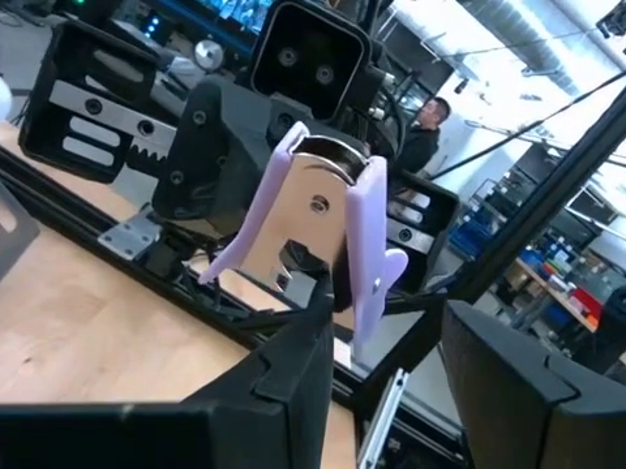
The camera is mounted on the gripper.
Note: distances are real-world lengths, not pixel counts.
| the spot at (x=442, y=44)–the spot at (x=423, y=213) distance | 194.7 inches |
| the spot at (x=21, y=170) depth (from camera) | 23.3 inches |
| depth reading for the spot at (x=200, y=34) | 40.0 inches |
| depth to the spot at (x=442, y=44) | 177.0 inches |
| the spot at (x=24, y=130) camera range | 6.7 inches |
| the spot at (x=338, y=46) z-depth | 7.7 inches |
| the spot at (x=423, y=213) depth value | 8.2 inches |
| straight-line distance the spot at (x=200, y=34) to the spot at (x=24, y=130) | 37.8 inches |
